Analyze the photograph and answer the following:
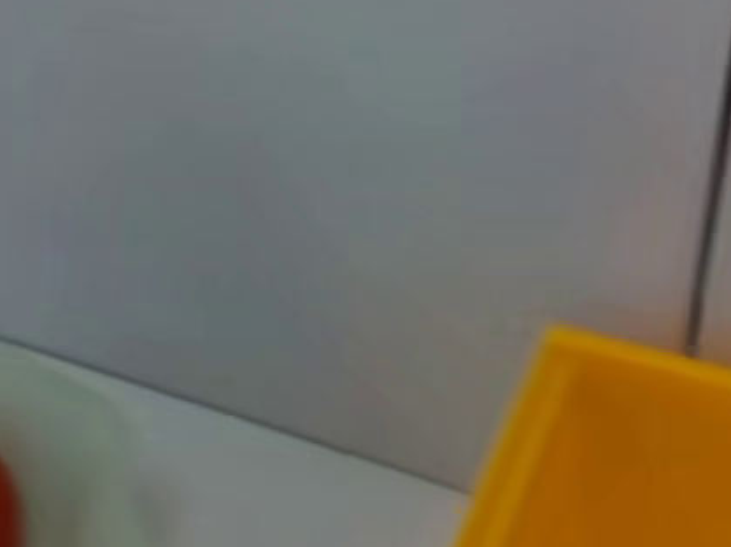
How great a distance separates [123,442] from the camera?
461 mm

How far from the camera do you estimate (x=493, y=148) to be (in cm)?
32.9

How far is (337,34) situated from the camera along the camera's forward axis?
32.5 centimetres

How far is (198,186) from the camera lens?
39.6 centimetres

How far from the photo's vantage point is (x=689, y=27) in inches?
10.97

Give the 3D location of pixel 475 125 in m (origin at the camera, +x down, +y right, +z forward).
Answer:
(-0.046, 0.034, 0.327)

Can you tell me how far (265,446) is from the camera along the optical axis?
0.461 m

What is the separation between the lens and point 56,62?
1.274ft

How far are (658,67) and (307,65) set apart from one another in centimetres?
11.0

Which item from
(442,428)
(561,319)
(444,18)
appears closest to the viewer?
(444,18)

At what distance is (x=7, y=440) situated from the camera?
433 mm

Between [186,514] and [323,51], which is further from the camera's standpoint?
[186,514]

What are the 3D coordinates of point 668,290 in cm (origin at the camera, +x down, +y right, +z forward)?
(0.5, 9.6, 33.6)

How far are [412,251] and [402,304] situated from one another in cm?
2.7

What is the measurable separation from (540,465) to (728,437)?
60 mm

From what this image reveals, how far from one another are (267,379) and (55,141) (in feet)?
0.428

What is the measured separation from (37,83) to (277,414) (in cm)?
16.9

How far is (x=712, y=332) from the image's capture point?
0.341 meters

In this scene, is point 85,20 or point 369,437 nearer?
point 85,20

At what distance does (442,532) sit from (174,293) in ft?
0.482

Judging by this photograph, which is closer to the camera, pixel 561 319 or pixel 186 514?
pixel 561 319

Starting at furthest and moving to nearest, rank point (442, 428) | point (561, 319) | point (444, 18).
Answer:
point (442, 428)
point (561, 319)
point (444, 18)

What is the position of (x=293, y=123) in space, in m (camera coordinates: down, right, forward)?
(-0.051, -0.024, 0.356)
